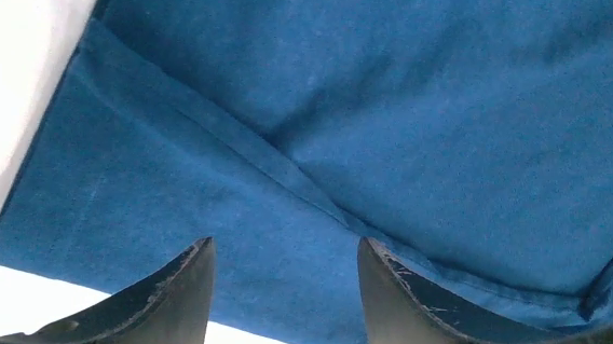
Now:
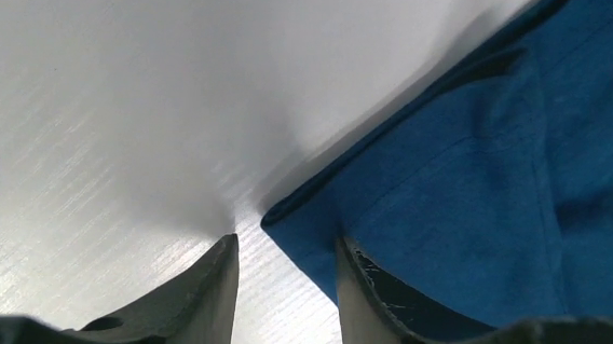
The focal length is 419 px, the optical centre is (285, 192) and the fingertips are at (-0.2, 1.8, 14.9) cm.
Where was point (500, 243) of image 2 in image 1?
[224, 183]
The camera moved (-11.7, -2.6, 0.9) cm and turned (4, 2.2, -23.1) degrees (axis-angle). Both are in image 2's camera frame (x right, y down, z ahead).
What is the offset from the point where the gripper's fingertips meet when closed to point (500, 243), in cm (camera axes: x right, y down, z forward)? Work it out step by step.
In image 1: (224, 183)
Lens distortion: small
Corrected for the turn = (224, 183) rotated by (-4, -2.2, 23.1) degrees = (211, 185)
Disparity in x = 211 − 500 = -289 px
Pixels from centre = 211 − 285 = -74 px
Depth = (focal length × move right − pixels from centre × move ahead) ÷ disparity = (419 × (-11.7) − (-74) × 0.9) ÷ (-289) = (-4902.3 − (-66.6)) ÷ (-289) = -4835.7 ÷ (-289) = 16.7 cm
Right of the camera = (x − centre x) × depth ÷ focal length = (500 − 285) × 16.7 ÷ 419 = 8.6 cm
Down from the camera = (y − centre y) × depth ÷ focal length = (243 − 192) × 16.7 ÷ 419 = 2.0 cm
Offset = (right, down, depth) − fingertips = (8.6, 2.0, 16.7) − (-0.2, 1.8, 14.9) = (8.8, 0.2, 1.8) cm
Is that point where the fingertips would close? no
